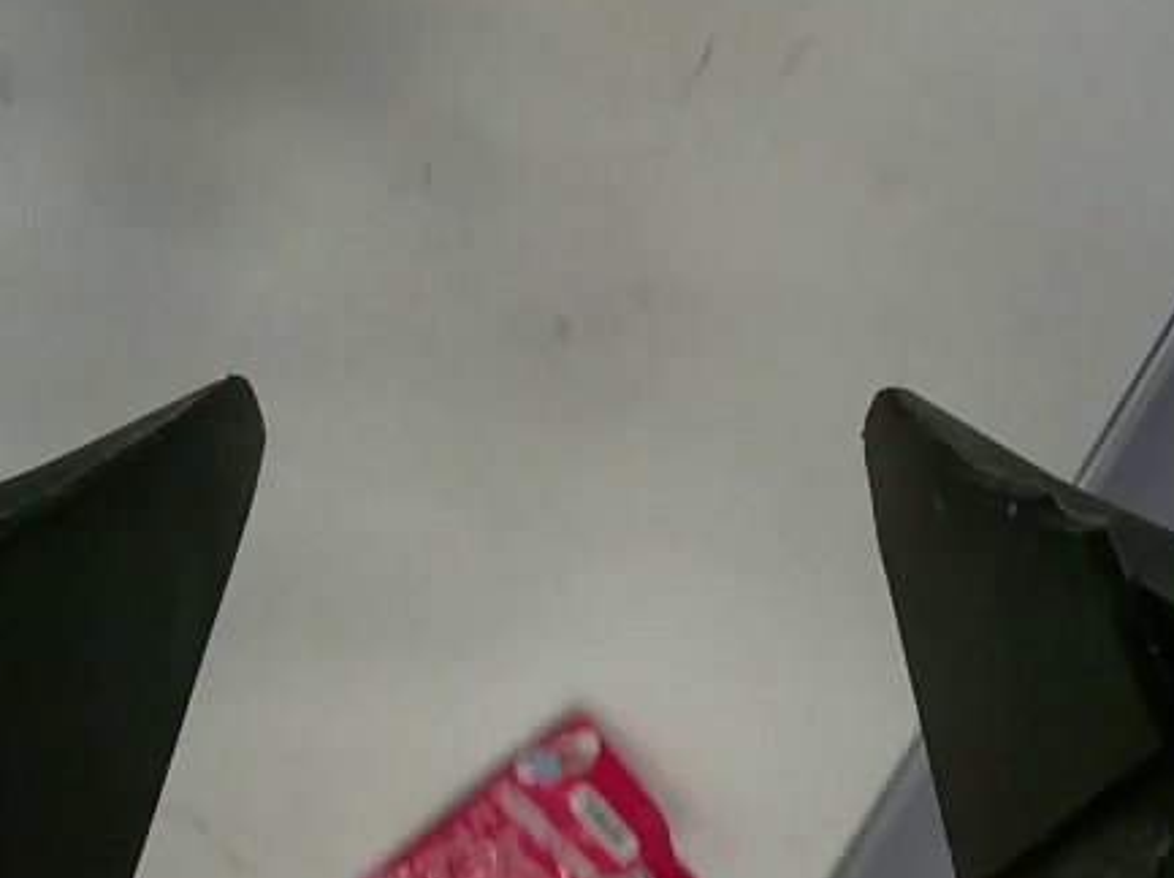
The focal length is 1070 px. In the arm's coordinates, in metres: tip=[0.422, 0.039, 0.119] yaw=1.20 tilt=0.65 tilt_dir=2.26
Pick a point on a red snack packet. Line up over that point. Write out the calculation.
Red snack packet: at (559, 838)
Where the gripper would land: (432, 235)
Offset right in the image ~ 0.030 m
Offset up in the image ~ -0.188 m
Image right, in the arm's axes = (cos(yaw), sin(yaw)) = (cos(1.20), sin(1.20)) = (0.362, 0.932)
Image up, in the arm's axes = (-sin(yaw), cos(yaw)) = (-0.932, 0.362)
Move = offset right * image right + offset up * image up = 0.030 * (0.362, 0.932) + (-0.188) * (-0.932, 0.362) = (0.186, -0.040) m
Goal = tip + move = (0.422, 0.039) + (0.186, -0.040) = (0.608, -0.001) m
Distance to move = sqrt(0.186**2 + (-0.040)**2) = 0.190 m
Already lined up (within 0.02 m)? 0.190 >= 0.02, so no
